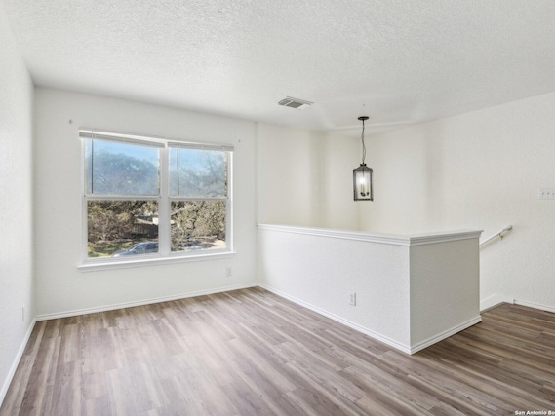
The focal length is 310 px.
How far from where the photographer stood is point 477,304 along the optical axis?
3.12m

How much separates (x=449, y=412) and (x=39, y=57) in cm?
398

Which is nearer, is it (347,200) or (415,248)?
(415,248)

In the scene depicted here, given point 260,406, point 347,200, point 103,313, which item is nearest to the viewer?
point 260,406

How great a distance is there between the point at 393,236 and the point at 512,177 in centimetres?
223

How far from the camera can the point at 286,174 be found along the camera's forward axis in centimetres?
495

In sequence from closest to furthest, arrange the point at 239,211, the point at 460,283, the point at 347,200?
the point at 460,283 < the point at 239,211 < the point at 347,200

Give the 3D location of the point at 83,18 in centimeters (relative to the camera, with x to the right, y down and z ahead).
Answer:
(-131, -128, 217)

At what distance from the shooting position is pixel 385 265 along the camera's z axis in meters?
2.70

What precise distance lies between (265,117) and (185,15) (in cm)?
239

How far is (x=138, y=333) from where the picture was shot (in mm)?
3028

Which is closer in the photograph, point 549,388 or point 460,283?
point 549,388

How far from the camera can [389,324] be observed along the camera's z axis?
2689mm

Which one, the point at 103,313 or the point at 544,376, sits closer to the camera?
the point at 544,376

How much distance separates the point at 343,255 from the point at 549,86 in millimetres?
2789

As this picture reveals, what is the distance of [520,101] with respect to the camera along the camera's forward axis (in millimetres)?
3603

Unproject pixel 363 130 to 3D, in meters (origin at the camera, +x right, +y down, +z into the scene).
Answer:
(1.32, -1.20, 4.80)

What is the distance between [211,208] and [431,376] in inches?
127

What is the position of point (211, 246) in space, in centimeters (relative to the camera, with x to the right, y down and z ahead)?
(-93, 55, 447)

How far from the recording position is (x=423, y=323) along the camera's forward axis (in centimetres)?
262

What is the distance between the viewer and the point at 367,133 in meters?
5.37

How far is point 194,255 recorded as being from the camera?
4.24 metres

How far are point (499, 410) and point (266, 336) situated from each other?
179 centimetres
